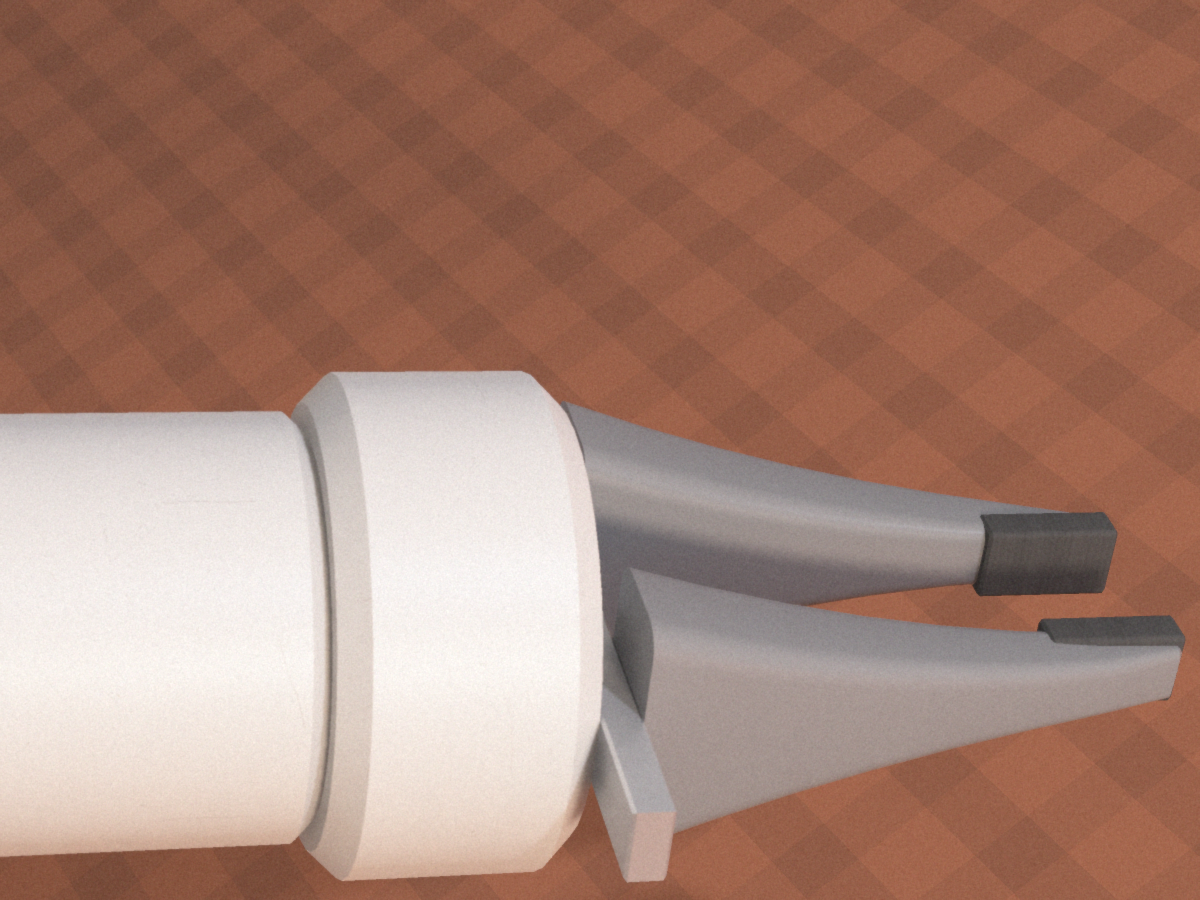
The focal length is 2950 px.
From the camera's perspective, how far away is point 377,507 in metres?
0.394

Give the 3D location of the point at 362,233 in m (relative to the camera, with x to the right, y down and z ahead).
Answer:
(-0.062, -0.057, 0.773)

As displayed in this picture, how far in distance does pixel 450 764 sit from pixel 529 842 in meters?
0.021

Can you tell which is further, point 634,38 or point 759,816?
point 634,38

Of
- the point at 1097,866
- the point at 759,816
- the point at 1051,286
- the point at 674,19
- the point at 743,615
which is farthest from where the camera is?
the point at 674,19

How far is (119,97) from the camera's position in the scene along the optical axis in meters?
0.868

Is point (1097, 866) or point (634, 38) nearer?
point (1097, 866)

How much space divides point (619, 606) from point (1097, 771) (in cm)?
17.3

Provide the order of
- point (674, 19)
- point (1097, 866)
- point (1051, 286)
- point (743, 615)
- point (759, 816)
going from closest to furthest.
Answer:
point (743, 615) → point (1097, 866) → point (759, 816) → point (1051, 286) → point (674, 19)

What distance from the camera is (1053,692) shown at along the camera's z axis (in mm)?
427

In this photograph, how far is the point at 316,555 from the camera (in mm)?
396

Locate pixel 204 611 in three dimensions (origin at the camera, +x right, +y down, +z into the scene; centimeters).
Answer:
(-5.2, 2.1, 39.0)

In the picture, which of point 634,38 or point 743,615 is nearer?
point 743,615

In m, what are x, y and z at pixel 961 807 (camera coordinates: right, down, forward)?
(0.069, 0.068, 0.564)

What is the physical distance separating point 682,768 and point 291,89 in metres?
0.461

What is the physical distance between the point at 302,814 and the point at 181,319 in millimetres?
387

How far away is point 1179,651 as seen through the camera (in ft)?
1.430

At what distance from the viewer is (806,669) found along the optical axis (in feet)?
1.341

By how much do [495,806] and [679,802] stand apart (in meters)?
0.028

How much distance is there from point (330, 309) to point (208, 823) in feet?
1.187

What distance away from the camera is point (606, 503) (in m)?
0.439

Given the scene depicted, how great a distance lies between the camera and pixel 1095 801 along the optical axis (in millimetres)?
553

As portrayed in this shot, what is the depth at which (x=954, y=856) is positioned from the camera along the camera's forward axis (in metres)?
0.556
